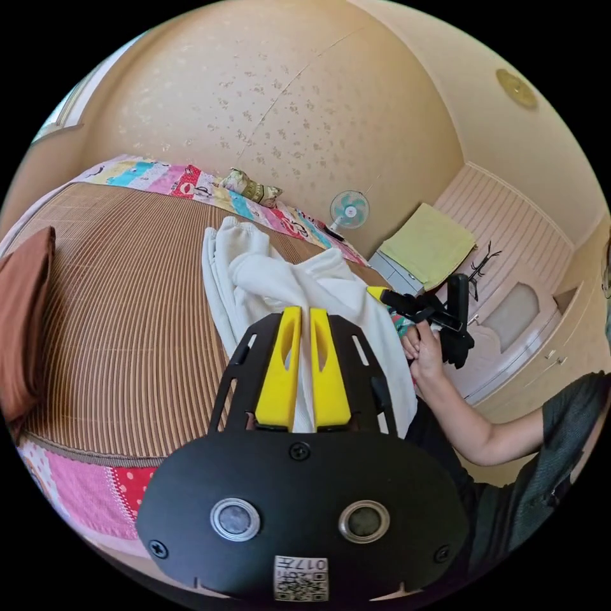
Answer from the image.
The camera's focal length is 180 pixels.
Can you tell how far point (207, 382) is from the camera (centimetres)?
24

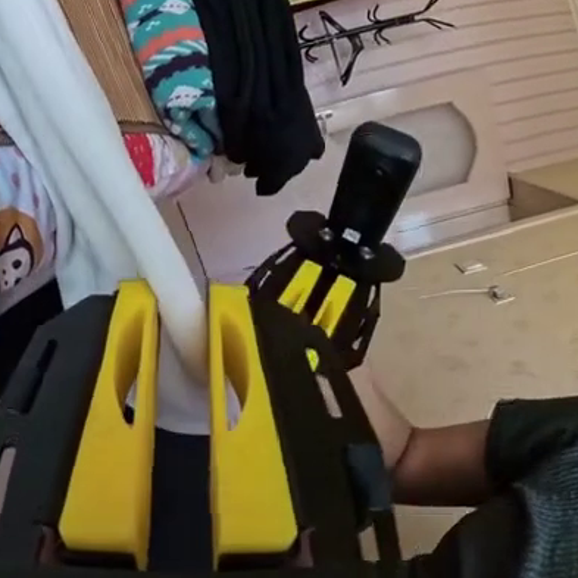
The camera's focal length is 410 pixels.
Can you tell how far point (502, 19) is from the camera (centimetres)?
239

